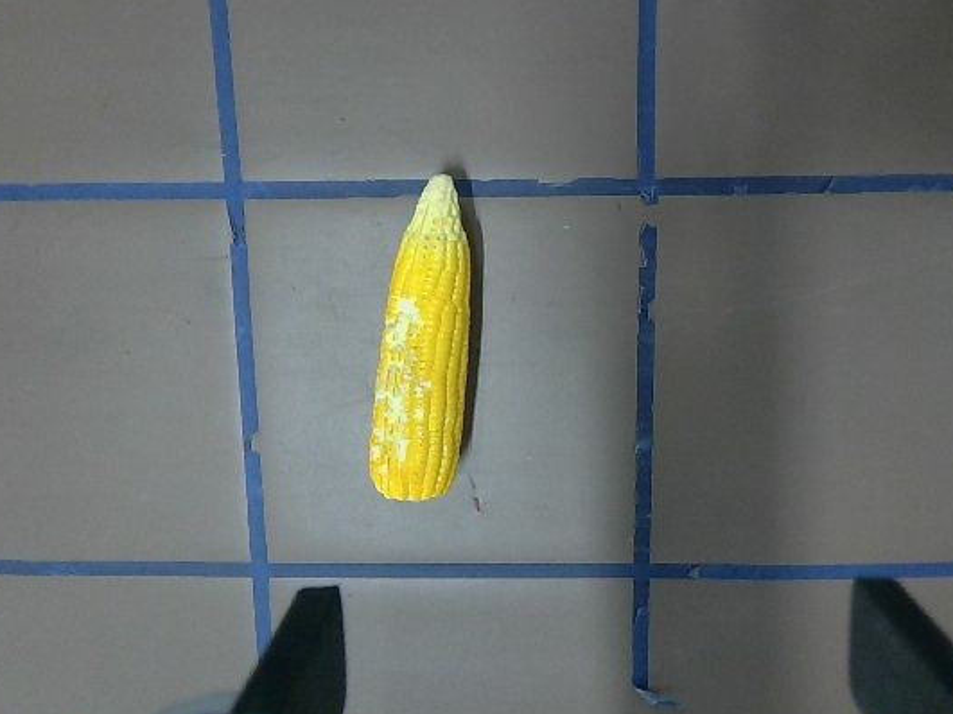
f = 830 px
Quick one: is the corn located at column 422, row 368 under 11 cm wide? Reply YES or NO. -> YES.
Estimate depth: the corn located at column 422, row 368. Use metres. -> About 0.46 m.
